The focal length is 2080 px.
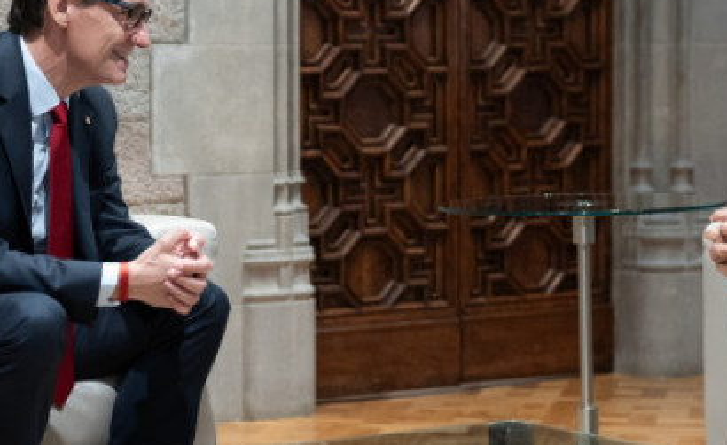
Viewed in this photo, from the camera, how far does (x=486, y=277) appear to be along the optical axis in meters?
6.64

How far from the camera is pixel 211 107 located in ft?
19.6

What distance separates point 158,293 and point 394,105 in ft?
8.49

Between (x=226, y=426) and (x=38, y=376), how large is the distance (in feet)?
7.44

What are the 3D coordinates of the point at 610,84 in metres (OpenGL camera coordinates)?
(0.81, 0.45, -6.80)

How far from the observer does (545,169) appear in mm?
6701

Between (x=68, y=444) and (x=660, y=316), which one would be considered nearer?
(x=68, y=444)

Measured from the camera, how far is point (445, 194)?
653 centimetres

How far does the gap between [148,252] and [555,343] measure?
2994 mm

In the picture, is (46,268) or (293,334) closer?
(46,268)

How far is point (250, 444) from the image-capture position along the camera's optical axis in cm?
569

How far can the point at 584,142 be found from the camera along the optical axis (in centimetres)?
678

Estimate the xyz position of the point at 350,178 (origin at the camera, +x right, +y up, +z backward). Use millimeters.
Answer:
(-40, 135, -6364)

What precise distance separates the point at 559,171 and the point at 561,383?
2.26 feet

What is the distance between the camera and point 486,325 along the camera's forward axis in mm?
6620

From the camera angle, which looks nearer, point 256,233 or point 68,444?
point 68,444

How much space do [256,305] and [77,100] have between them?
1895mm

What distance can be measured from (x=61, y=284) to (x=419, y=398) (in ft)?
8.86

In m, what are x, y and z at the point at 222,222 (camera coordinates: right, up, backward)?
(-0.40, 0.00, -6.01)

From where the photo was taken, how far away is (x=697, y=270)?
6750mm

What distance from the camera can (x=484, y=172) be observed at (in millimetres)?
6596
